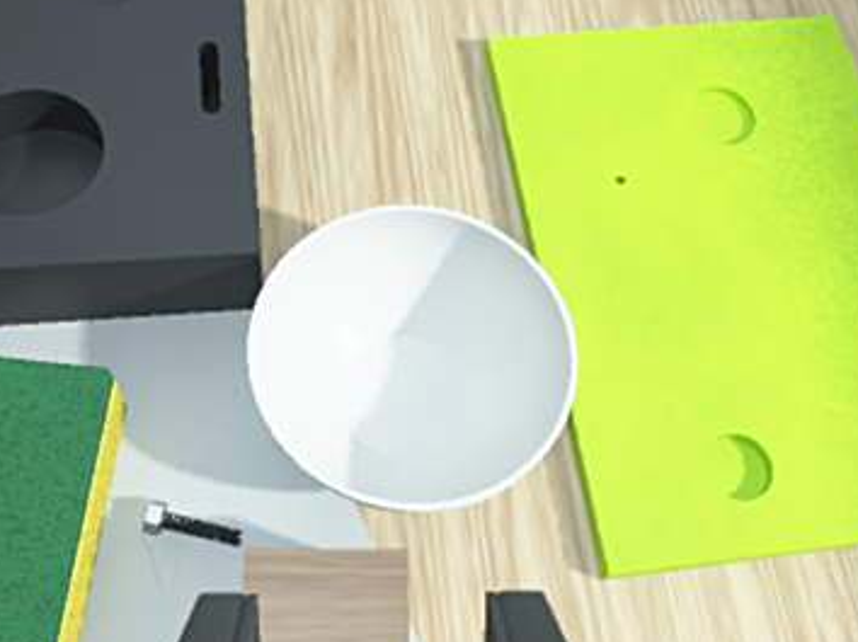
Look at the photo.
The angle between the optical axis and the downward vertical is 26 deg.
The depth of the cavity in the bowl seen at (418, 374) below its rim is 4.0 cm.
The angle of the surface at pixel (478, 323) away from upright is 45 deg.
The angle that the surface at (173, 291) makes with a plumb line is 0 deg.
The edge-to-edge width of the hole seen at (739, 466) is 2.3 cm.
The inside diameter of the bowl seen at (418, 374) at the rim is 9.5 cm.
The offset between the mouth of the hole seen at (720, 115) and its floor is 0.3 cm.
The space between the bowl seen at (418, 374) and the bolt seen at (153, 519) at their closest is 3.0 cm.
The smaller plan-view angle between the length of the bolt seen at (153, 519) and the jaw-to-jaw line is 14 deg.
